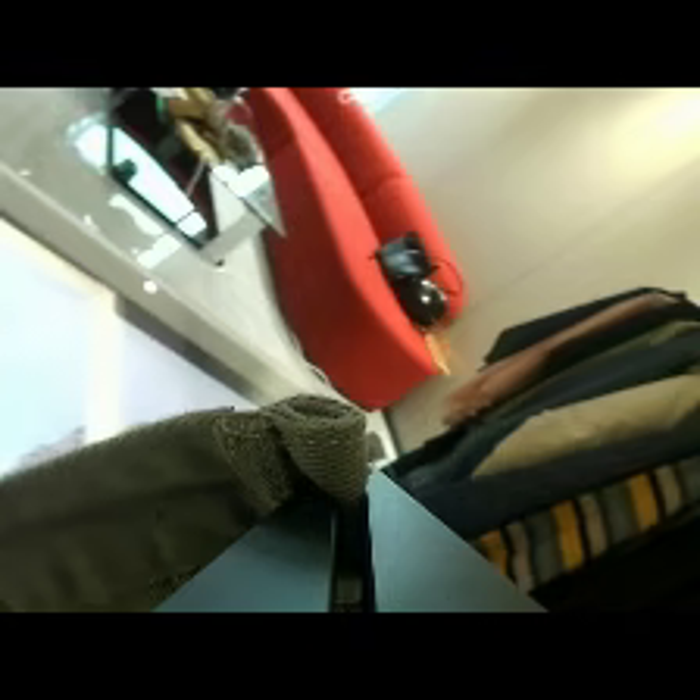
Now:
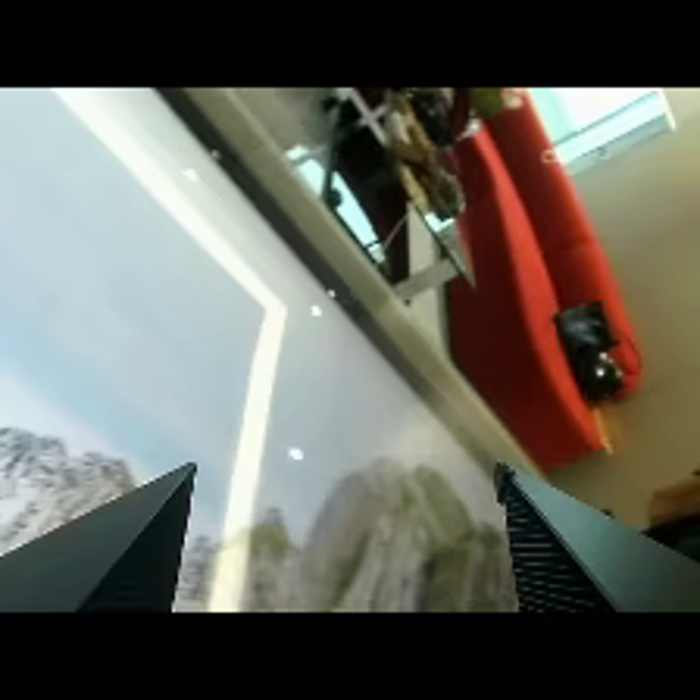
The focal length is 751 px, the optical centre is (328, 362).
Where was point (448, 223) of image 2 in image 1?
[247, 175]
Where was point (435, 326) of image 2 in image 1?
[256, 275]
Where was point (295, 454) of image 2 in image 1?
out of view
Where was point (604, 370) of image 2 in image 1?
[429, 296]
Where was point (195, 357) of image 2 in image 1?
out of view
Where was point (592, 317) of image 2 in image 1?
[410, 247]
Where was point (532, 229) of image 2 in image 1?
[344, 171]
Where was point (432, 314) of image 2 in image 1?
[253, 268]
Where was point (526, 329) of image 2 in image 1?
[345, 268]
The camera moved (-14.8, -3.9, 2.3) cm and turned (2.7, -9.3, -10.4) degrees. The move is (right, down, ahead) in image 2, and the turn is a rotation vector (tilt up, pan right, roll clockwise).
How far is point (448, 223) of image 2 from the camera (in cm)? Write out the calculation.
Same point in image 1: (247, 175)
Lens distortion: small
With the camera's turn undone = (247, 175) rotated by (-2.7, 9.3, 10.4) degrees = (400, 212)
Disparity in x = 400 − 448 = -48 px
Pixels from centre = 400 − 328 = 72 px
Depth = (focal length × move right − pixels from centre × move ahead) / disparity = (751 × (-14.8) − 72 × 2.3) / (-48) = (-11114.8 − 165.6) / (-48) = -11280.4 / (-48) = 235.0 cm
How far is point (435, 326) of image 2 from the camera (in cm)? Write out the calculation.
Same point in image 1: (256, 275)
Lens distortion: small
With the camera's turn undone = (256, 275) rotated by (-2.7, 9.3, 10.4) degrees = (391, 310)
Disparity in x = 391 − 435 = -44 px
Pixels from centre = 391 − 328 = 63 px
Depth = (focal length × move right − pixels from centre × move ahead) / disparity = (751 × (-14.8) − 63 × 2.3) / (-44) = (-11114.8 − 144.9) / (-44) = -11259.7 / (-44) = 255.9 cm
